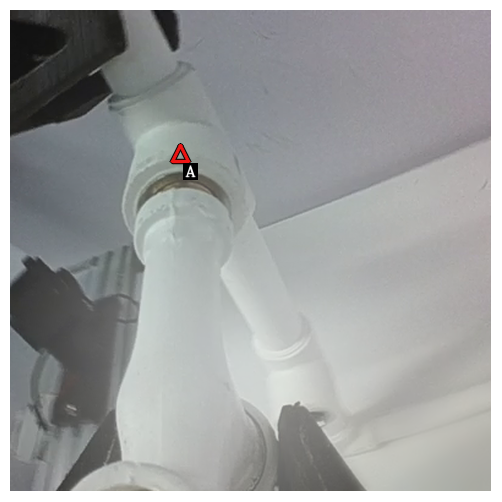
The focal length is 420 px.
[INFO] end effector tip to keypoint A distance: 8 centimeters
